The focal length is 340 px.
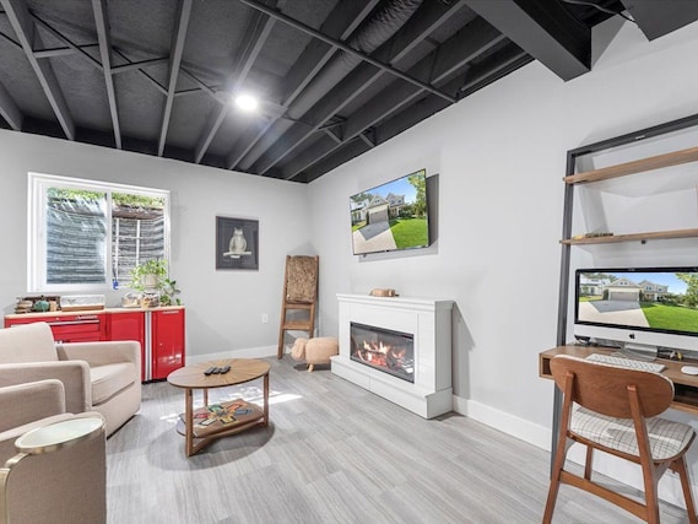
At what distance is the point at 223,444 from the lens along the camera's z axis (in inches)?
98.8

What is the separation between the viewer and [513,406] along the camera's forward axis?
249 centimetres

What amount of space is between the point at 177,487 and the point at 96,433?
1.15 m

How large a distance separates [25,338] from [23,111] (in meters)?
2.56

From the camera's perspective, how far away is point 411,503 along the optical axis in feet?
5.93

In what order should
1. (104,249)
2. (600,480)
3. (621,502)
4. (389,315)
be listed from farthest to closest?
1. (104,249)
2. (389,315)
3. (600,480)
4. (621,502)

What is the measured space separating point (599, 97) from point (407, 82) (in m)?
1.44

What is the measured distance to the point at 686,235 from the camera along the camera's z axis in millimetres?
1570

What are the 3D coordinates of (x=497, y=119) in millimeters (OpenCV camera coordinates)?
(1187, -1131, 2624)

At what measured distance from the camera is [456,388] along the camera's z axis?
116 inches

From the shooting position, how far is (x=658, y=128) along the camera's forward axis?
67.4 inches

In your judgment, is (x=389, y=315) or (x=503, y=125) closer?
(x=503, y=125)

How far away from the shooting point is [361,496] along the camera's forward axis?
6.19ft

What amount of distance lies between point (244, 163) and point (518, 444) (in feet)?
14.7

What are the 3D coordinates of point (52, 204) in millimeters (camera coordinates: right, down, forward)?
(-3348, -653, 4000)

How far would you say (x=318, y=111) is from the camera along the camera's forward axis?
3385 mm

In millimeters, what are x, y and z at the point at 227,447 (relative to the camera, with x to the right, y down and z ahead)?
(-865, 1332, 2472)

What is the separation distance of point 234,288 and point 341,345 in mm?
1802

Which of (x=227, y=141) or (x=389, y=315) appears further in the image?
(x=227, y=141)

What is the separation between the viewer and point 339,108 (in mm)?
3042

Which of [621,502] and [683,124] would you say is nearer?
[621,502]

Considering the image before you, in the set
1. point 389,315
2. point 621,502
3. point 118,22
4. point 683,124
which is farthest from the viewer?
point 389,315

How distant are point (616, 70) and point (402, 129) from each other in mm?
1890
